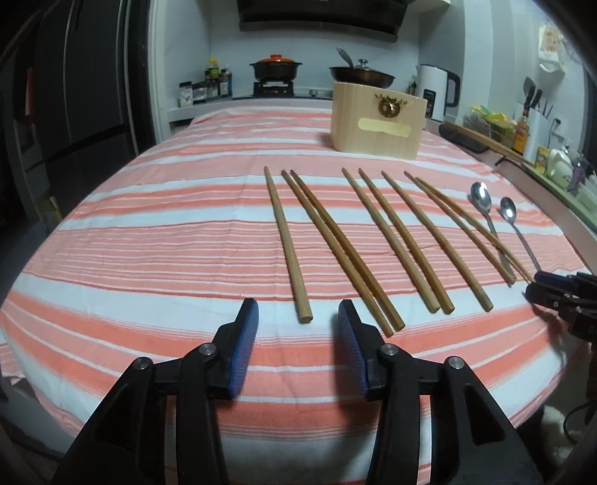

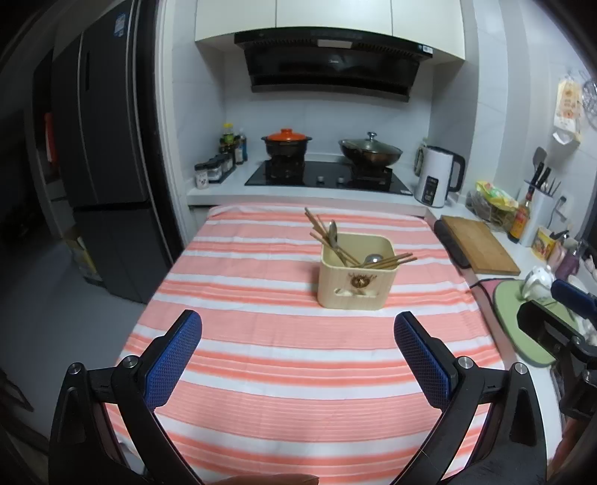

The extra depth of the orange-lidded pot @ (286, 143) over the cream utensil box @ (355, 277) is 21.4 inches.
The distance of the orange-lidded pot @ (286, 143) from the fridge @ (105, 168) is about 36.1 inches.
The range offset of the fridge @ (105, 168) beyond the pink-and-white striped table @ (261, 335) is 13.7 inches.
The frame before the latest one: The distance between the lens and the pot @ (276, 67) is 31.1 inches.
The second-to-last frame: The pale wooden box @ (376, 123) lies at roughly 12.8 inches from the camera.
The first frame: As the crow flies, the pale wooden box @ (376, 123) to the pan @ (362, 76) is 28.0 inches.
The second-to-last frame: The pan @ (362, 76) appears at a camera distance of 30.2 inches.
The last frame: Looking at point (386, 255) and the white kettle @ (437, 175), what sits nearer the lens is point (386, 255).
